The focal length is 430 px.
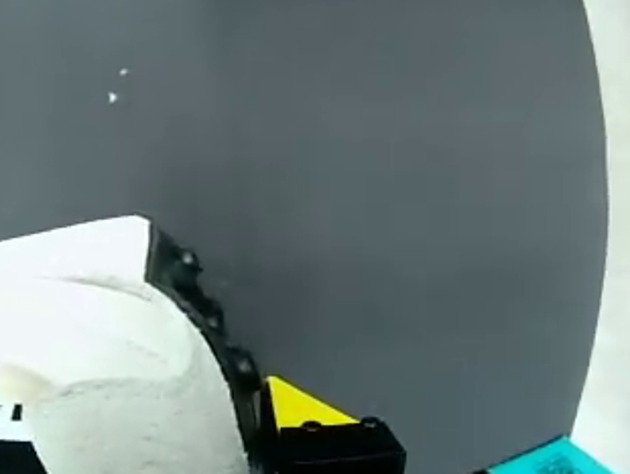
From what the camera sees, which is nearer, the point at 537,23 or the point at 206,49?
the point at 206,49

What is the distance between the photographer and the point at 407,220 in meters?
0.25

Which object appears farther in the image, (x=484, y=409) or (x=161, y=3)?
(x=484, y=409)

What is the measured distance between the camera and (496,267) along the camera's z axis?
0.900 ft

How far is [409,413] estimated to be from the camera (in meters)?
0.27

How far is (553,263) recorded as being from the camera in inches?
11.39

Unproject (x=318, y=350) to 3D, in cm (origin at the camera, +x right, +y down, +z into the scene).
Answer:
(0.3, 6.7, 24.9)

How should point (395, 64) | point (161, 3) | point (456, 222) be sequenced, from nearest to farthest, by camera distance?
point (161, 3), point (395, 64), point (456, 222)

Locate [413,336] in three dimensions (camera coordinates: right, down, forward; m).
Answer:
(0.064, 0.062, 0.264)

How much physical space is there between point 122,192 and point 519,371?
11.88 inches

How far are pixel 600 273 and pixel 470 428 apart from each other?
0.17 m

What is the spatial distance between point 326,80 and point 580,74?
0.22m

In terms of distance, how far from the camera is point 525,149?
0.883 ft

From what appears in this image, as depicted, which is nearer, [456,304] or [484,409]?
[456,304]

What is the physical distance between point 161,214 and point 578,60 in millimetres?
327

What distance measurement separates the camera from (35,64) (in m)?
0.19

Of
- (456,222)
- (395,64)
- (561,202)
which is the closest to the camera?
(395,64)

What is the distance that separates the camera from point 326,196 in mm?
237

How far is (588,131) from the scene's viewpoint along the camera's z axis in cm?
28.5

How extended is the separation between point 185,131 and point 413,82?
135 millimetres

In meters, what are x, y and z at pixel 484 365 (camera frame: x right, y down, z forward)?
(0.125, 0.090, 0.284)

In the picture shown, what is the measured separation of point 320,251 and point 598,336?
0.912 feet

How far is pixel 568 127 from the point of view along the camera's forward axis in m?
0.28
